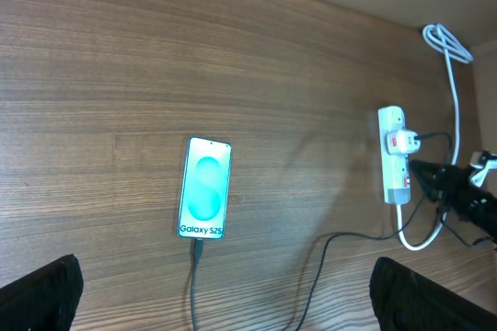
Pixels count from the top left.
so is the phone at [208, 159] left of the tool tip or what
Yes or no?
Yes.
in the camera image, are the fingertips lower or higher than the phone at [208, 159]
Lower.
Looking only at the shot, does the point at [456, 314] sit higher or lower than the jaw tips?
Lower.
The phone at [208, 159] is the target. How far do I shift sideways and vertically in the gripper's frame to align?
Left by 33 millimetres; down by 115 millimetres.
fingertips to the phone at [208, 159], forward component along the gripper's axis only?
Around 335 millimetres.
